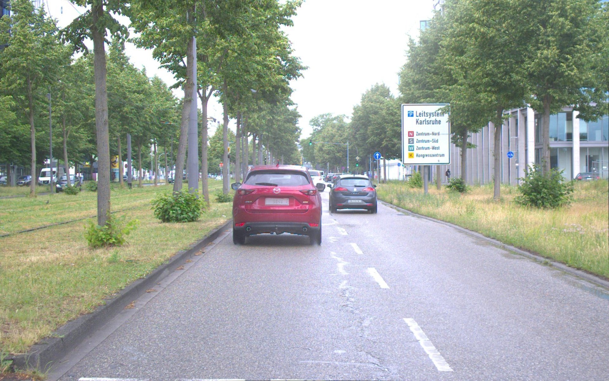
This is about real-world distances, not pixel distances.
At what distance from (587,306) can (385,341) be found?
11.8ft

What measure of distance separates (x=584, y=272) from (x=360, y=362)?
28.7 ft

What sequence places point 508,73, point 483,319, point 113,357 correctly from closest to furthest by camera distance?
point 113,357 → point 483,319 → point 508,73

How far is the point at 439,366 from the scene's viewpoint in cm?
857

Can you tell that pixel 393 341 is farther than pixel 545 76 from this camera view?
No

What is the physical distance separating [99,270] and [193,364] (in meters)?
6.12

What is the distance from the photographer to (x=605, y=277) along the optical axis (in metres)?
15.6

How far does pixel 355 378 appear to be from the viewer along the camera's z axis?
796 cm

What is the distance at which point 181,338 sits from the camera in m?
9.74

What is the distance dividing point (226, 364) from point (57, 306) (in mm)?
2560

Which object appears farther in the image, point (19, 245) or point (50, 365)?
point (19, 245)

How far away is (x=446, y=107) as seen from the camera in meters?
53.6

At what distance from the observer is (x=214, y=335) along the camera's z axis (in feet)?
33.1

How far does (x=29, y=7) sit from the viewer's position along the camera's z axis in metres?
57.3

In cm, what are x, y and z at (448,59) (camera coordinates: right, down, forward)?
(769, -665, 5725)

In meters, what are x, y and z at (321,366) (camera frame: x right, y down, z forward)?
(0.15, 1.40, 8.50)

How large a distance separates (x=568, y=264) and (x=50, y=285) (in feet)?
29.3

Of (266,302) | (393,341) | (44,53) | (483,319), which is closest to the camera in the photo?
(393,341)

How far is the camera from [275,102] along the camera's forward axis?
66.7 m

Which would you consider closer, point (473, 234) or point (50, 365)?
point (50, 365)

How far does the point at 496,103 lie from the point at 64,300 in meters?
37.6

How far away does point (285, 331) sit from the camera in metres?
10.4

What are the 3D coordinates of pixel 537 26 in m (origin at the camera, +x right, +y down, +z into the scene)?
(8.12, -5.49, 37.51)
